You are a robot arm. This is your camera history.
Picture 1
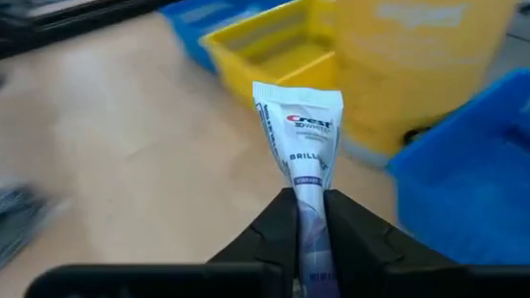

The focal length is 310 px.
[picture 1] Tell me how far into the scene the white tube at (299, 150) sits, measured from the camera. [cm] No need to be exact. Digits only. 10
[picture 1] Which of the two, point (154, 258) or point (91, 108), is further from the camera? point (91, 108)
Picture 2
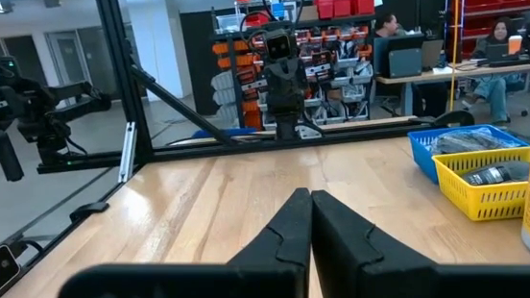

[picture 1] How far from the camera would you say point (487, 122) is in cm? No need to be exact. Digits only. 21
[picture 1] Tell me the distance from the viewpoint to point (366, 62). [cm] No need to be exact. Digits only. 18
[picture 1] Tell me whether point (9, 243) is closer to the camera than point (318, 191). No.
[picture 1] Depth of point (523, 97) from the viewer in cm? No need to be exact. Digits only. 21
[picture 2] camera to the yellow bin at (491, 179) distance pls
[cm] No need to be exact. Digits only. 41
